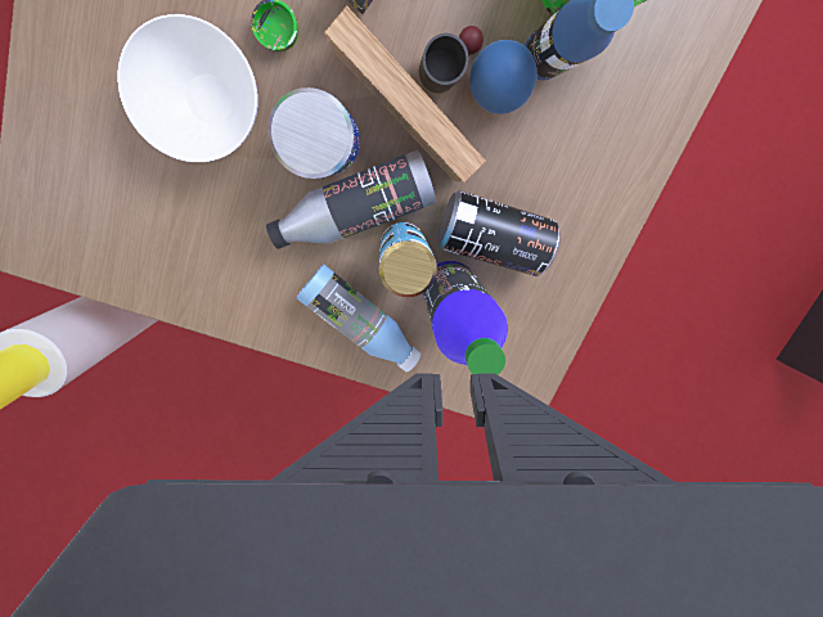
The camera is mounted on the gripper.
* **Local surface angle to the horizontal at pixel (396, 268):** 0°
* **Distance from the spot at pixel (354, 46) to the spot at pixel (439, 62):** 10.8 cm
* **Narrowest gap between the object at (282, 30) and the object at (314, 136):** 5.4 cm
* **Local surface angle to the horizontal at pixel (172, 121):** 45°
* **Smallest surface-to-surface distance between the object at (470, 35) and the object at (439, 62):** 0.7 cm
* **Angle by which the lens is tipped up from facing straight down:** 19°
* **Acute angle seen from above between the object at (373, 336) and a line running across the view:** 42°
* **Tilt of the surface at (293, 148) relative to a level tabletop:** 0°
